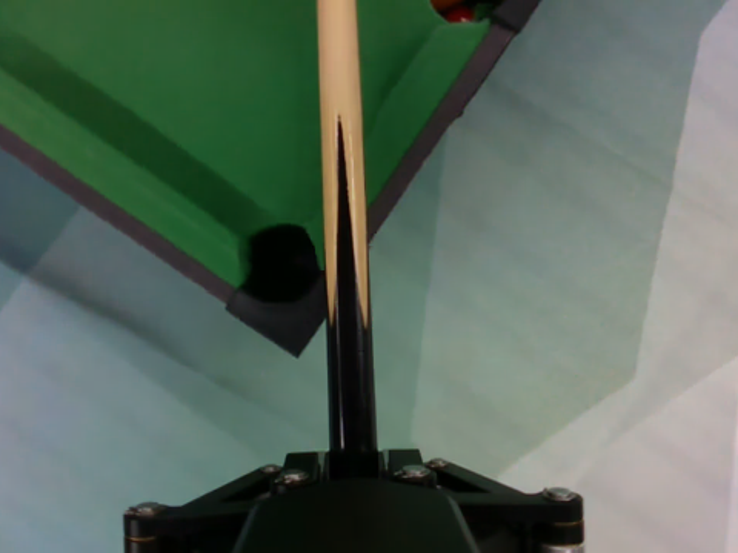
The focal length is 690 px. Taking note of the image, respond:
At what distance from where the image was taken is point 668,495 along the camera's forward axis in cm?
38.7

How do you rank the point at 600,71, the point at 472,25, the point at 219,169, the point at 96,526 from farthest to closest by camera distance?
the point at 96,526
the point at 600,71
the point at 219,169
the point at 472,25

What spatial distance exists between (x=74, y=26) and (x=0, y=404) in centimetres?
21.1

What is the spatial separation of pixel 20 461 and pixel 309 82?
0.877 ft

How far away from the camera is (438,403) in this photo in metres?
0.382

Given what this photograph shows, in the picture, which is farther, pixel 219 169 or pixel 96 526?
pixel 96 526

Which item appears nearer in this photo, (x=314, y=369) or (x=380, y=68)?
(x=380, y=68)

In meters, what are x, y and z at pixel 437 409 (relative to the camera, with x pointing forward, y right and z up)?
(0.383, 0.038, -0.073)

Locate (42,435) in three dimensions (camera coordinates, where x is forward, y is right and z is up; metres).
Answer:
(0.386, -0.183, -0.089)

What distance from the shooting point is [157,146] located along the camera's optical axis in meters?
0.310

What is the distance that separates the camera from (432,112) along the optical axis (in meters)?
0.292

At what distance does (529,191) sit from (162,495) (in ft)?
0.865

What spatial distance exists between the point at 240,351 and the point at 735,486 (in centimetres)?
28.3

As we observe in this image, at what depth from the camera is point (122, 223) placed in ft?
0.985

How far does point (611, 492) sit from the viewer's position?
0.386 meters

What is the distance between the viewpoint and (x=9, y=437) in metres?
0.386

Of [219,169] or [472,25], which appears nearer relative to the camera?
[472,25]

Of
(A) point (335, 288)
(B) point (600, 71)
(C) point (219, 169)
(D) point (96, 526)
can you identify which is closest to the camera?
(A) point (335, 288)

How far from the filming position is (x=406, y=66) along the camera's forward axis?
30.2cm

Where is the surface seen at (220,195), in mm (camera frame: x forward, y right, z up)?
(312, -67, 36)

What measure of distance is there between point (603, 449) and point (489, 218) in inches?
5.59

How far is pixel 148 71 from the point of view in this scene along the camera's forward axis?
12.13 inches

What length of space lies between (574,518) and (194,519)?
0.234ft
